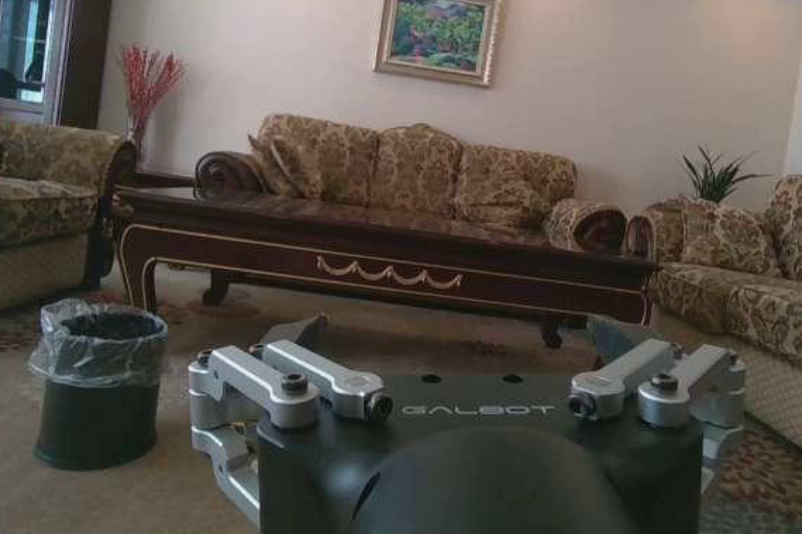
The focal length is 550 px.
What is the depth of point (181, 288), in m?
2.578
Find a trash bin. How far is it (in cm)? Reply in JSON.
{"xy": [102, 383], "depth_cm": 106.3}
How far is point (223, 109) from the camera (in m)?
3.710
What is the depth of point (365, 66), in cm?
374.5
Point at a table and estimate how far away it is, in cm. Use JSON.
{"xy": [384, 254], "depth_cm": 170.5}
